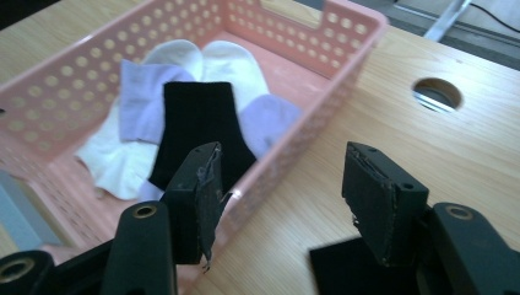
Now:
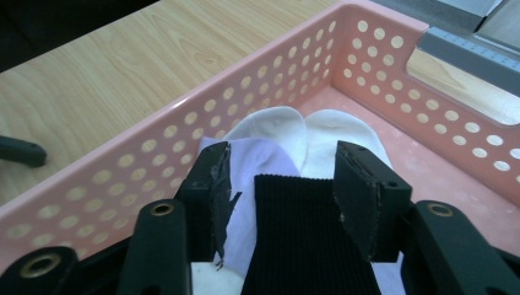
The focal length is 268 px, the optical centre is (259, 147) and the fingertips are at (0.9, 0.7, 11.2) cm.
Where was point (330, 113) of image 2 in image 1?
[219, 43]
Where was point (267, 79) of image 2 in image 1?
[165, 20]
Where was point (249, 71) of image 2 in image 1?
[147, 12]
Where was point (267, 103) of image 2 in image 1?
[170, 39]
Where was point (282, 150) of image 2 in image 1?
[186, 72]
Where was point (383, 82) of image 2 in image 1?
[253, 19]
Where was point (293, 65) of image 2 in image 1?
[184, 10]
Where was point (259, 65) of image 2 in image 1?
[154, 8]
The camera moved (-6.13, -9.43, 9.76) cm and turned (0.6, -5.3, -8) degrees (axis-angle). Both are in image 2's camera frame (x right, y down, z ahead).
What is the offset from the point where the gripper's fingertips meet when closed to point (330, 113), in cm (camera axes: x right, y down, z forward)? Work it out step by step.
In image 1: (219, 43)
Lens distortion: small
With the camera's turn undone = (219, 43) rotated by (-0.6, 5.3, 8) degrees = (259, 44)
Parallax in x = 259 - 330 = -71 px
Pixels from centre = 259 - 259 = 0 px
Depth = (focal length · move right - pixels from centre · move ahead) / parallax = (268 · (-6.13) - 0 · 9.76) / (-71) = (-1642.84 - 0) / (-71) = -1642.84 / (-71) = 23.1 cm
Right of the camera = (x - centre x) · depth / focal length = (330 - 259) · 23.1 / 268 = 6.1 cm
Down from the camera = (y - centre y) · depth / focal length = (113 - 147) · 23.1 / 268 = -2.9 cm
Offset = (right, down, depth) - fingertips = (6.1, -2.9, 23.1) - (0.9, 0.7, 11.2) = (5.2, -3.6, 11.9) cm
Would closing now pinch that exact spot? no
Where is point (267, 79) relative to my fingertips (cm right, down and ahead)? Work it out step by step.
In image 1: (165, 20)
Lens distortion: small
With the camera's turn undone = (165, 20) rotated by (-0.6, 5.3, 8) degrees = (210, 17)
Parallax in y = 17 - 79 = -62 px
Pixels from centre = 17 - 147 = -130 px
Depth = (focal length · move down - pixels from centre · move ahead) / parallax = (268 · (-9.43) - (-130) · 9.76) / (-62) = (-2527.24 - (-1268.8)) / (-62) = -1258.44 / (-62) = 20.3 cm
Right of the camera = (x - centre x) · depth / focal length = (267 - 259) · 20.3 / 268 = 0.6 cm
Down from the camera = (y - centre y) · depth / focal length = (79 - 147) · 20.3 / 268 = -5.2 cm
Offset = (right, down, depth) - fingertips = (0.6, -5.2, 20.3) - (0.9, 0.7, 11.2) = (-0.3, -5.9, 9.1) cm
Would closing now pinch that exact spot? no
